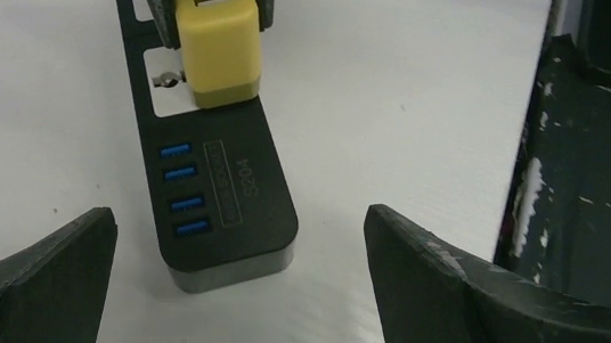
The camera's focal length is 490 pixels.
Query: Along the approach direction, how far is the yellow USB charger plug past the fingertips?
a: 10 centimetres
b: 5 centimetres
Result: b
